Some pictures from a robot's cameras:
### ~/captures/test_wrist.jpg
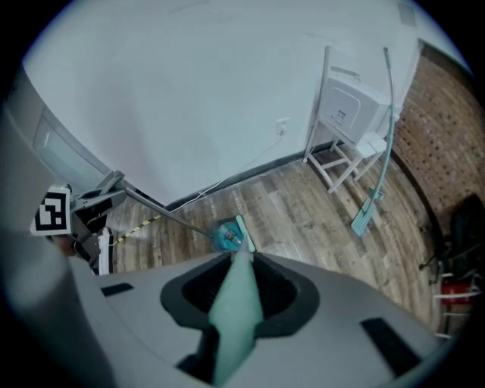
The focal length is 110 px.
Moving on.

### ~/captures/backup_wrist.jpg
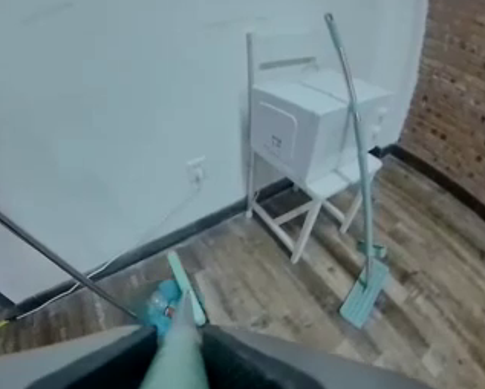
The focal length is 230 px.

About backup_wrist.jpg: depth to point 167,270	0.993 m.
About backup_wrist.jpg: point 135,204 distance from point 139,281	0.377 m.
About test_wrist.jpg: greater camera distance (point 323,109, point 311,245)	Point 311,245.
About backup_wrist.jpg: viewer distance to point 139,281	0.938 m.
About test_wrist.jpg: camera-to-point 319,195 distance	0.774 m.
